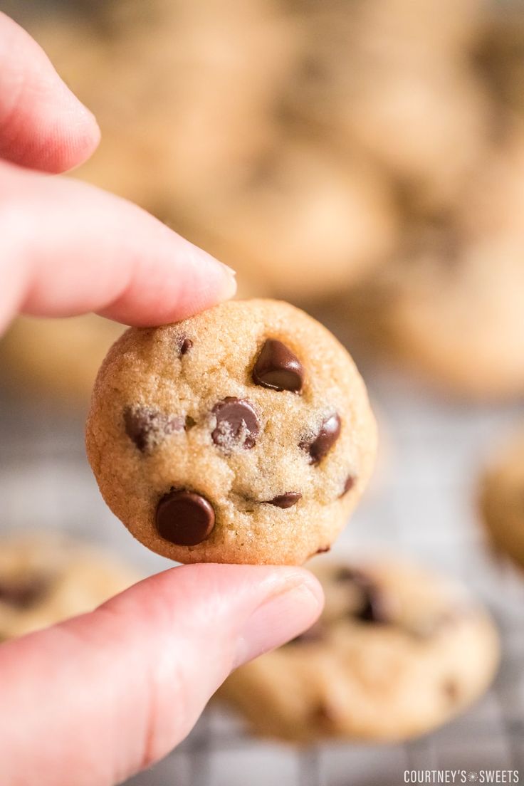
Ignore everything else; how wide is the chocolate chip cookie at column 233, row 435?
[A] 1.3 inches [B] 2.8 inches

[A]

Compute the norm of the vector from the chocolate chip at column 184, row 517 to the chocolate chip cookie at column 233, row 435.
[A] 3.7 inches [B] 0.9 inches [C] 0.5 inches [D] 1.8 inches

[C]

